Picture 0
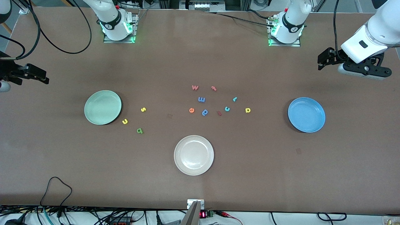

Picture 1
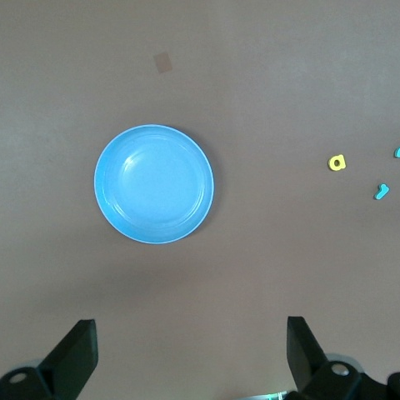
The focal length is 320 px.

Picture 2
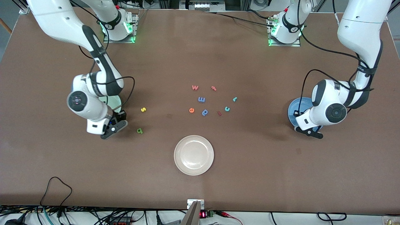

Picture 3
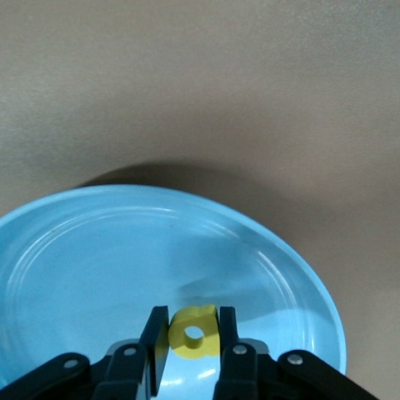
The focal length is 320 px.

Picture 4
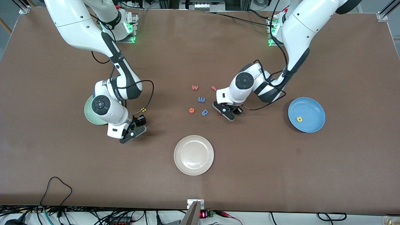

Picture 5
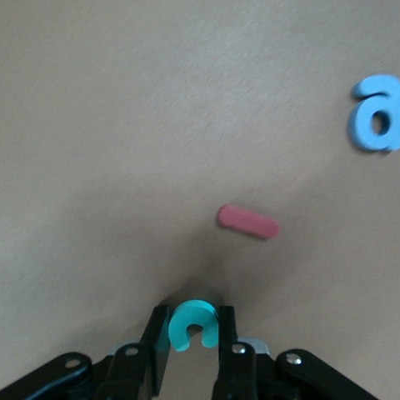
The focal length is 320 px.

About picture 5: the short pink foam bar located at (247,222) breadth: 0.01 m.
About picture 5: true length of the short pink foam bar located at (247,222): 0.03 m.
